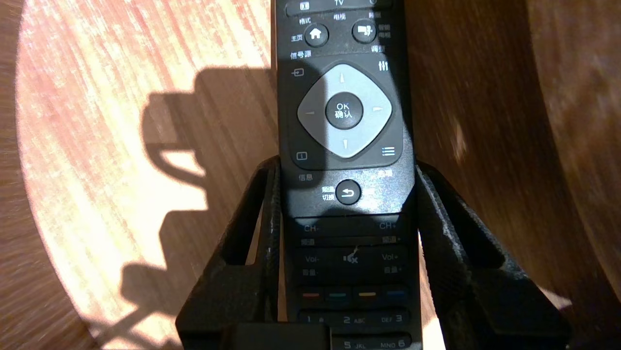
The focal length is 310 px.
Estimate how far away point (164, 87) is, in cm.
13.0
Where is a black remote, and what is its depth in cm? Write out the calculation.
Pixel: (348, 161)
Opposite edges: (281, 177), (414, 171)
Apparent span = sqrt((414 - 281)^2 + (177 - 171)^2) = 133 px
Physical span: about 3.7 cm
Distance = focal length * physical span / apparent span = 310 * 3.7 / 133 = 8.6 cm
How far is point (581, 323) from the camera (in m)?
0.146
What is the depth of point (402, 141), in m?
0.086
